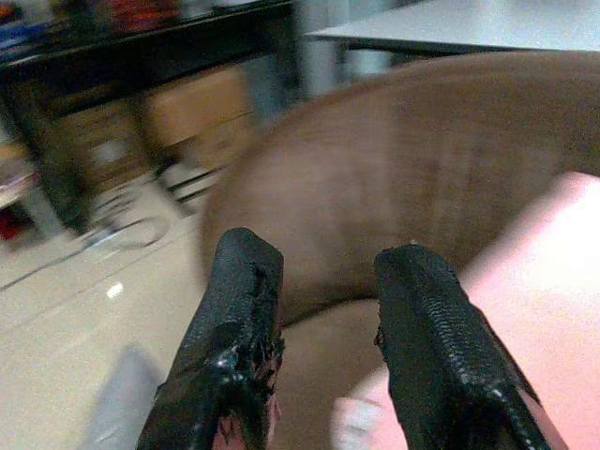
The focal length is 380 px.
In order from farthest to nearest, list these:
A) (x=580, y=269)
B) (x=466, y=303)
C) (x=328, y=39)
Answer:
(x=328, y=39)
(x=580, y=269)
(x=466, y=303)

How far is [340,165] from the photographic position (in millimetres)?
564

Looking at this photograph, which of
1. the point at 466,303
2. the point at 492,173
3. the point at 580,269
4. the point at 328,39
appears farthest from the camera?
the point at 328,39

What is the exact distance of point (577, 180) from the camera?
0.343 m

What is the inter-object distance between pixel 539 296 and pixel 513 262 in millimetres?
39

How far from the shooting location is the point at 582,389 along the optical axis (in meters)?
0.235

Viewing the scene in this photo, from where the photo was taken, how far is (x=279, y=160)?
552mm

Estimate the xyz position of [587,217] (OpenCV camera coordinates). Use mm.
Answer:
(226, -3, 302)

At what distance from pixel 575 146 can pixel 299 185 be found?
1.142 feet

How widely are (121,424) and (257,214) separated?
1.170 feet

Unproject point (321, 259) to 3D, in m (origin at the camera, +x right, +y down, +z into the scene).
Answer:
(0.031, 0.059, 0.596)

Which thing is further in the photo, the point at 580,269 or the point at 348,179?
the point at 348,179

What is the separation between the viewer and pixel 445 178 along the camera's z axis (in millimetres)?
536

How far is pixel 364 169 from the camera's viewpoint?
566mm

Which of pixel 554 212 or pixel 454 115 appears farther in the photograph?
pixel 454 115

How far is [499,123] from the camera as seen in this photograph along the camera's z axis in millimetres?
501

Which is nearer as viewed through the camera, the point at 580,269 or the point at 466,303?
the point at 466,303

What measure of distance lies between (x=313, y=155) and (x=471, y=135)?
217 mm

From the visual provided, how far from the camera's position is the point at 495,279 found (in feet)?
1.043

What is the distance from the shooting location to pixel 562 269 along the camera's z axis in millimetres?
280

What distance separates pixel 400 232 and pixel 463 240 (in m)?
0.089

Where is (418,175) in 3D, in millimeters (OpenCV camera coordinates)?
(169, -66, 551)

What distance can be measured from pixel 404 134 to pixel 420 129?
0.074 feet
